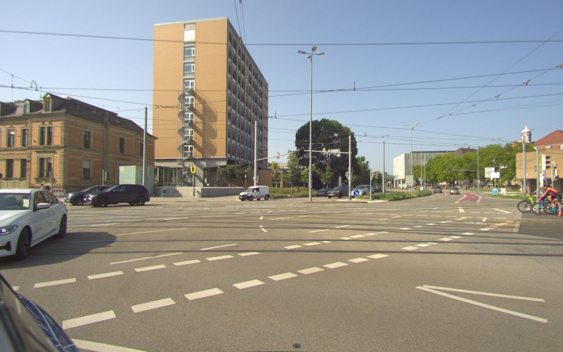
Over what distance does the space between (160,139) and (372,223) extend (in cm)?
6314

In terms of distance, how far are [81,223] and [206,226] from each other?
594 cm

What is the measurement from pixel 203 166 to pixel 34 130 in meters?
30.6

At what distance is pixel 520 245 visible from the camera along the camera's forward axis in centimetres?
816

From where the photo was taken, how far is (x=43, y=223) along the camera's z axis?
7290mm

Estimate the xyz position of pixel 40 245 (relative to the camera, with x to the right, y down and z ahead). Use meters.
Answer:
(-5.89, 1.69, 7.29)

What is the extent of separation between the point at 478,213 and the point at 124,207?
24.3 meters

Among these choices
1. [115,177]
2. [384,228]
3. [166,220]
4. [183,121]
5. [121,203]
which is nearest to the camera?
[384,228]

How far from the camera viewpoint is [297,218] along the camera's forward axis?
49.4 feet

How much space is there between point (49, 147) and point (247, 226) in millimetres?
40137

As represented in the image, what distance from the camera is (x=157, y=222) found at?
1337cm

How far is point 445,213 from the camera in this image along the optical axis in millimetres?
17702

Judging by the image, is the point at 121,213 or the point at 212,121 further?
the point at 212,121

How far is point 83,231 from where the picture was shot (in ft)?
35.0

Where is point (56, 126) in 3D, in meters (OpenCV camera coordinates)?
(-29.61, -6.33, 39.22)

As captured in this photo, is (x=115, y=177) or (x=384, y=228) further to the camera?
(x=115, y=177)

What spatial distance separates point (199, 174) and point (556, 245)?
205ft

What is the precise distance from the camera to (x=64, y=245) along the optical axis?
8194 mm

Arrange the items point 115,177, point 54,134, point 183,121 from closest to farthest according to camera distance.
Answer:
1. point 54,134
2. point 115,177
3. point 183,121

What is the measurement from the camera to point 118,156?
1871 inches

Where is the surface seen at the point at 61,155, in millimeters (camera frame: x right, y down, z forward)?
(-28548, -2491, 38777)

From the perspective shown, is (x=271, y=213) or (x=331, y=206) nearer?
(x=271, y=213)

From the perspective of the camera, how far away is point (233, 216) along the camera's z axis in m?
16.2
